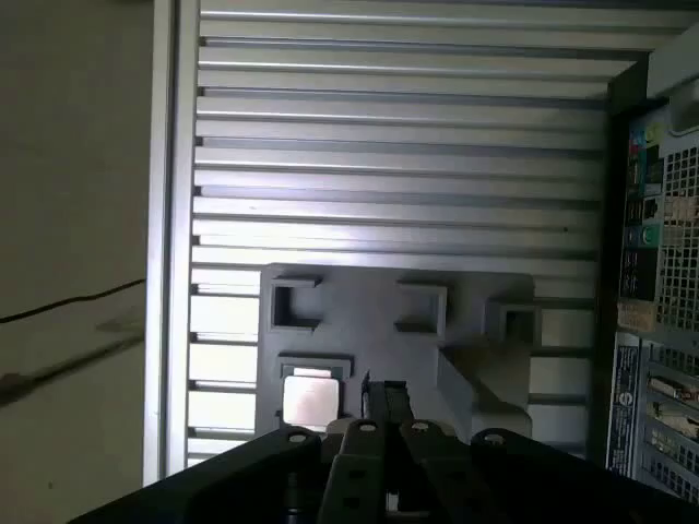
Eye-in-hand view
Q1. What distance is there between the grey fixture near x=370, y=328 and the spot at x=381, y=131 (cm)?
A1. Roughly 15.6 centimetres

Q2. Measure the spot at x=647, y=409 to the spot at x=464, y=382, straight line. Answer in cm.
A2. Roughly 16.4 centimetres

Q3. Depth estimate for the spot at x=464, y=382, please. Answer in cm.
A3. Roughly 25.8 centimetres

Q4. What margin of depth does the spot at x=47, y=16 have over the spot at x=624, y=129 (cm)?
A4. Roughly 84.8 centimetres

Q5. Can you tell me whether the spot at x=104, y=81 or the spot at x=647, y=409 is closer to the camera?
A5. The spot at x=647, y=409

